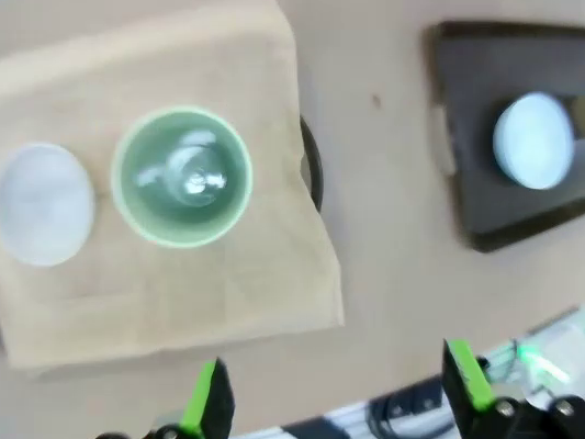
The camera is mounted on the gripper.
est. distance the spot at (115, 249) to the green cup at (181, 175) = 104 millimeters
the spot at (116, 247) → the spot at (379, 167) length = 307 millimeters
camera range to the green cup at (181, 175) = 375 millimeters
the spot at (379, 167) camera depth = 461 millimeters
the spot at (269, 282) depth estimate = 419 millimeters
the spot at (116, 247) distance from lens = 380 millimeters
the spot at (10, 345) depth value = 348 millimeters
